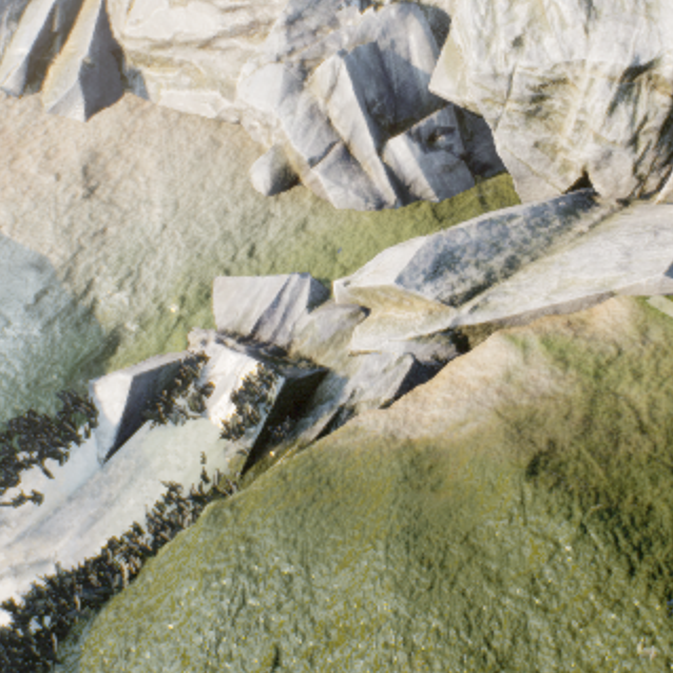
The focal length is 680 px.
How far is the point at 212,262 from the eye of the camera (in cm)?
1153

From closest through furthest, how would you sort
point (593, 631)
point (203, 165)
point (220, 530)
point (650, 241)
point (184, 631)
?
point (593, 631) < point (184, 631) < point (220, 530) < point (650, 241) < point (203, 165)

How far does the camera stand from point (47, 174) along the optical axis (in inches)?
560

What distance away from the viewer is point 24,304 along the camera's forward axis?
39.9 feet

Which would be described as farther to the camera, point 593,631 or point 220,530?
point 220,530

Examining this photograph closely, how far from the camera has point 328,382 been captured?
9119 mm

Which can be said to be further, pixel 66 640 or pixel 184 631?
pixel 66 640

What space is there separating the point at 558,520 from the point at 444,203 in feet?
20.2

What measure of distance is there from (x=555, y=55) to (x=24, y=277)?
32.2 feet

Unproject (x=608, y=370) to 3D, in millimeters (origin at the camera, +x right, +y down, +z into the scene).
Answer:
(2919, 328, 7144)

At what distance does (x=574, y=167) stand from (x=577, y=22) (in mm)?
2065

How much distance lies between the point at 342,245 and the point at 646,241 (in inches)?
185

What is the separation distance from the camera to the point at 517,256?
8.92 meters

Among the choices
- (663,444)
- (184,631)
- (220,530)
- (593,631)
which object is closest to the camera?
(593,631)

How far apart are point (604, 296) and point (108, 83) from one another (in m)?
12.4

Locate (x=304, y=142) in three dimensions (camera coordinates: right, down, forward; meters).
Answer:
(-0.53, -3.47, 11.62)

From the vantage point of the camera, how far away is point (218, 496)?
28.2 feet

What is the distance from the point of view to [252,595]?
673cm

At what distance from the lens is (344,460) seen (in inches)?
299

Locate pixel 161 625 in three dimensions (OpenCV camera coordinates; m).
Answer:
(-1.59, 2.61, 7.12)

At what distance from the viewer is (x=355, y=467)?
747cm

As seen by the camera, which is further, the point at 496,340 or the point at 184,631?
the point at 496,340

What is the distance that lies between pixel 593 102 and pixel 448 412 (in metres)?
4.61
